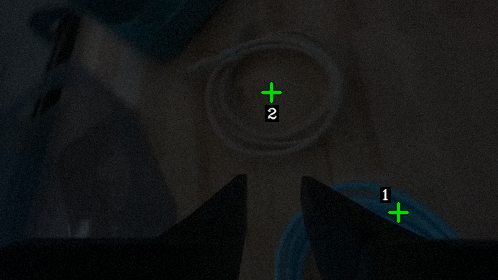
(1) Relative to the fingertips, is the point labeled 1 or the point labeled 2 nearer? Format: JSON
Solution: {"estimate": "point labeled 1"}
